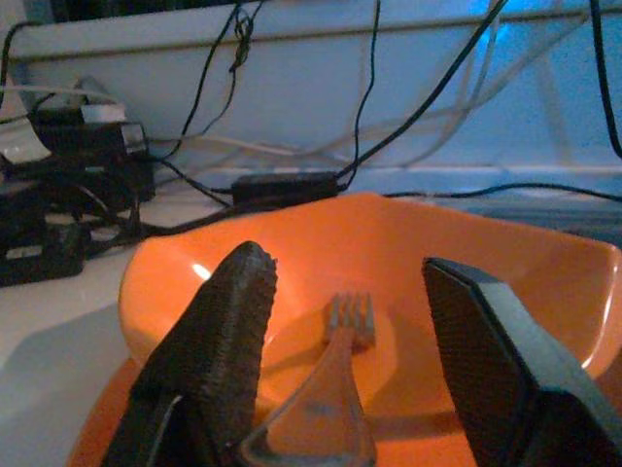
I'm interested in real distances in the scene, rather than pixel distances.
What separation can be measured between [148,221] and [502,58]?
1.465 feet

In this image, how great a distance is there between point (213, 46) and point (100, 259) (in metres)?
0.293

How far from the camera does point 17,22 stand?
589 millimetres

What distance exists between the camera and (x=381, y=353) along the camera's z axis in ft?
0.669

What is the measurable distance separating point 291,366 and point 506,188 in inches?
15.50

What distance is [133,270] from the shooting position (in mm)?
186

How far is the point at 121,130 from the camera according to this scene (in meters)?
0.511

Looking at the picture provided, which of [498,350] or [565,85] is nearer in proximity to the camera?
[498,350]

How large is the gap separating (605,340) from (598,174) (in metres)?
0.398

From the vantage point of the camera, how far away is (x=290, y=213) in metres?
0.270

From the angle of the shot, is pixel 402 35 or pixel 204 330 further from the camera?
pixel 402 35

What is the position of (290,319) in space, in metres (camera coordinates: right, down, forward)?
(-0.014, 0.051, 0.235)

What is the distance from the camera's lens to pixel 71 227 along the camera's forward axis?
0.375 m

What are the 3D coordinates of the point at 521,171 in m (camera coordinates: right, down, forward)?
(0.254, -0.077, 0.477)

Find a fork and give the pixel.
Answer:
(330, 374)

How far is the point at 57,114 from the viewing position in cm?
49.5

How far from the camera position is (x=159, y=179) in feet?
1.872

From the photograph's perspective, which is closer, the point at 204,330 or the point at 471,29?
the point at 204,330
